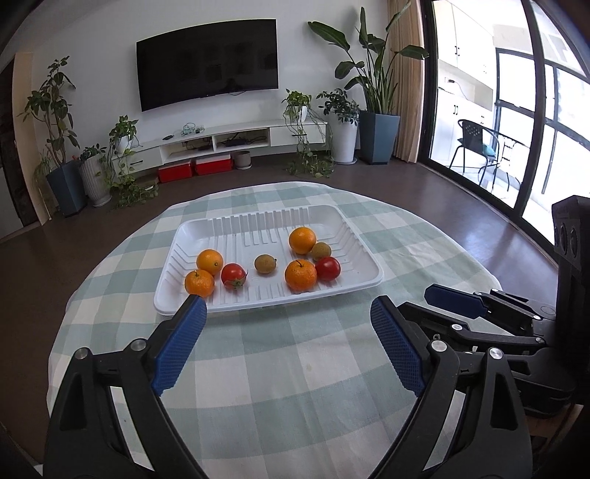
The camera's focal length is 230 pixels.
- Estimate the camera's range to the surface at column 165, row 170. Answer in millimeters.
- Around 2013 mm.
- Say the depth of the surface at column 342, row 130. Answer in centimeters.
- Approximately 209.3 cm.
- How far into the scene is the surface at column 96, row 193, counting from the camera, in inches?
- About 66.0 in.
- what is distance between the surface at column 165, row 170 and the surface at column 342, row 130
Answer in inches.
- Close to 72.5 in.
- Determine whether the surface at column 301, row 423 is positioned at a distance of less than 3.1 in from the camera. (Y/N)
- N.
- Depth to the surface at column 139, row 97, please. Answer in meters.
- The surface at column 139, row 97 sits about 1.530 m away.
